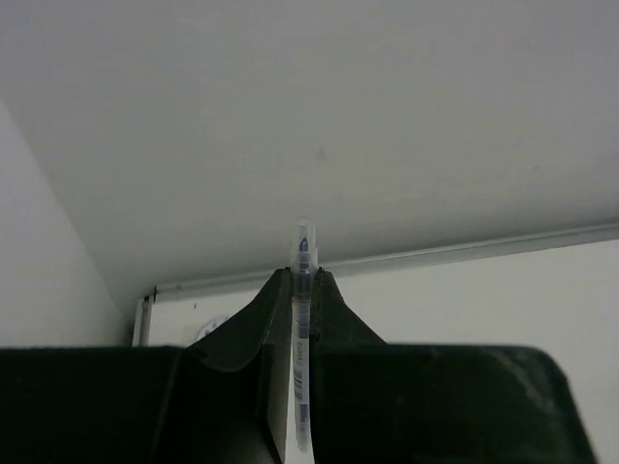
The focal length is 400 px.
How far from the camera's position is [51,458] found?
29 millimetres

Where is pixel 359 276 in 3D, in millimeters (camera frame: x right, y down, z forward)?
(87, 77, 689)

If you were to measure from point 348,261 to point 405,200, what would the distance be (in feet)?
0.51

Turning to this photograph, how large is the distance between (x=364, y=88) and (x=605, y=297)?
545 millimetres

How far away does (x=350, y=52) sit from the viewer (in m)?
0.50

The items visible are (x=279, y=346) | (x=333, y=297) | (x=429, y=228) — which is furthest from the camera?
(x=429, y=228)

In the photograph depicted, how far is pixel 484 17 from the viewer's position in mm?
501

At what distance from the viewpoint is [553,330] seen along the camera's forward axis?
0.62 metres

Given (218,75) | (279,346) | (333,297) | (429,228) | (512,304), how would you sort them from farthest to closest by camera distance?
(429,228)
(512,304)
(218,75)
(333,297)
(279,346)

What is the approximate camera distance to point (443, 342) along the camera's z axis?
600 millimetres

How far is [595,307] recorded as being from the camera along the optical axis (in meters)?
0.65

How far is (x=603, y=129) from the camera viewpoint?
2.148 ft

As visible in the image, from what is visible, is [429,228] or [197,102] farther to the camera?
[429,228]

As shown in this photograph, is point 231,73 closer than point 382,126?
Yes

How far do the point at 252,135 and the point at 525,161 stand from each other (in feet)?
1.53

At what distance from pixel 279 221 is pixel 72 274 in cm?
31.7

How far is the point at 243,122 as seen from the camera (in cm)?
54.0

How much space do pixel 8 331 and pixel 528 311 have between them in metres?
0.71

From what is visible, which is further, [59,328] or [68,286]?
[68,286]

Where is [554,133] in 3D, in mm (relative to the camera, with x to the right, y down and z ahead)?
(404, -163, 643)

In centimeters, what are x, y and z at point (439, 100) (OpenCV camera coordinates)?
(18.7, -18.9, 56.8)

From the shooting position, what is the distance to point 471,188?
693mm

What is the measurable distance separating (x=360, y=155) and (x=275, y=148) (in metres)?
0.13
